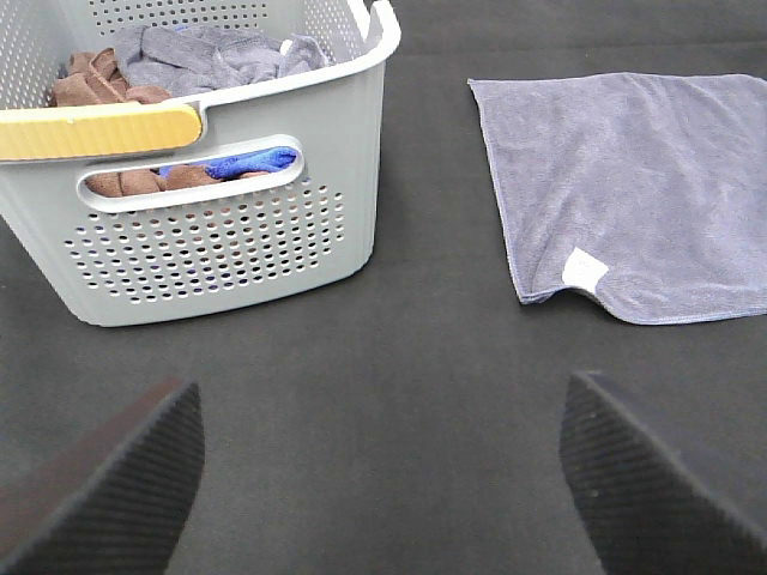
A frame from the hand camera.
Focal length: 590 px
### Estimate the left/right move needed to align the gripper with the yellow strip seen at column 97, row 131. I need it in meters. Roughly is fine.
0.13 m to the left

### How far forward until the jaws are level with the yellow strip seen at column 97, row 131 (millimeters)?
190 mm

